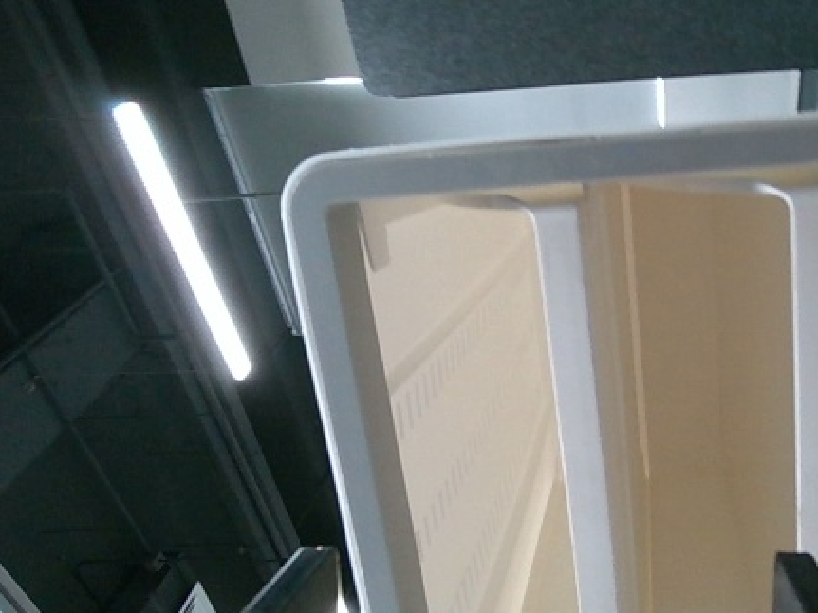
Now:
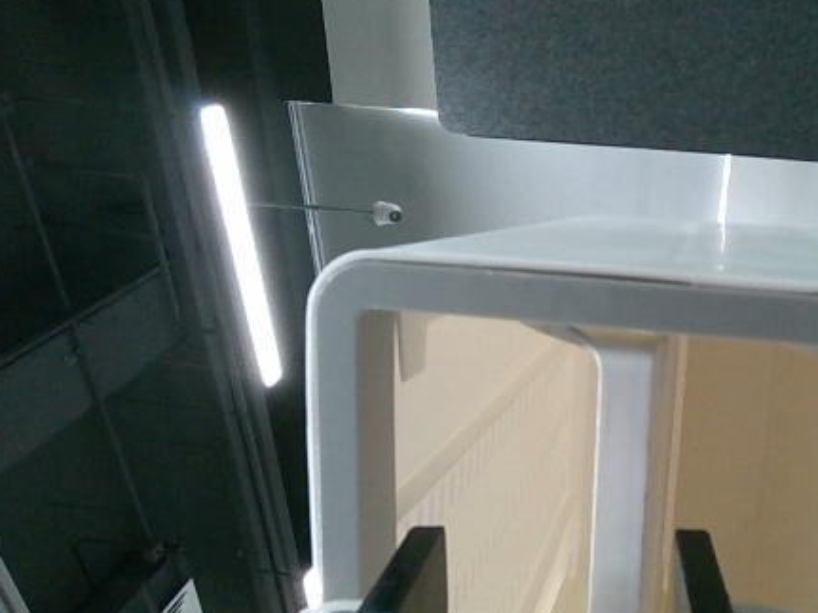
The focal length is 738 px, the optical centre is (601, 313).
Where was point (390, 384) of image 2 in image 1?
[362, 272]
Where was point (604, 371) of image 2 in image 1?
[538, 226]
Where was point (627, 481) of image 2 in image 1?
[572, 314]
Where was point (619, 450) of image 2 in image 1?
[562, 290]
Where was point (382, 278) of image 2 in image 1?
[340, 174]
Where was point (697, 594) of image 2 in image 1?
on the gripper
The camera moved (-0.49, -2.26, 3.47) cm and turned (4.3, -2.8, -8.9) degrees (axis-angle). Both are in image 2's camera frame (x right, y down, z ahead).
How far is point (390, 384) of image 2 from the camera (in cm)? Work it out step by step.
Same point in image 1: (362, 272)
Lens distortion: small
Without the rotation = (362, 272) rotated by (-4.3, 2.8, 8.9) degrees = (407, 294)
Parallax in y = 294 - 384 = -90 px
Pixels from centre = 294 - 313 = -19 px
Depth = (focal length * move down - pixels from centre * move ahead) / parallax = (738 * (-2.26) - (-19) * 3.47) / (-90) = (-1667.88 - (-65.93)) / (-90) = -1601.95 / (-90) = 17.8 cm
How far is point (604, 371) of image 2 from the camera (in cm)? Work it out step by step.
Same point in image 1: (538, 226)
Lens distortion: small
Without the rotation = (538, 226) rotated by (-4.3, 2.8, 8.9) degrees = (584, 276)
Parallax in y = 276 - 371 = -95 px
Pixels from centre = 276 - 313 = -37 px
Depth = (focal length * move down - pixels from centre * move ahead) / parallax = (738 * (-2.26) - (-37) * 3.47) / (-95) = (-1667.88 - (-128.39)) / (-95) = -1539.49 / (-95) = 16.2 cm
